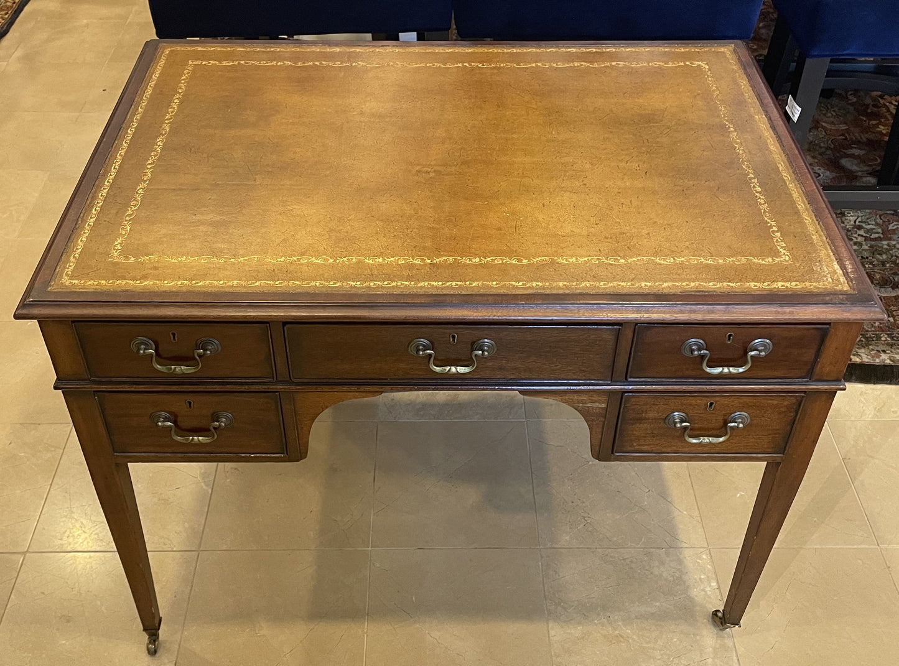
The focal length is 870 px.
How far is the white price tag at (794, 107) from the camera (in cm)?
218.4
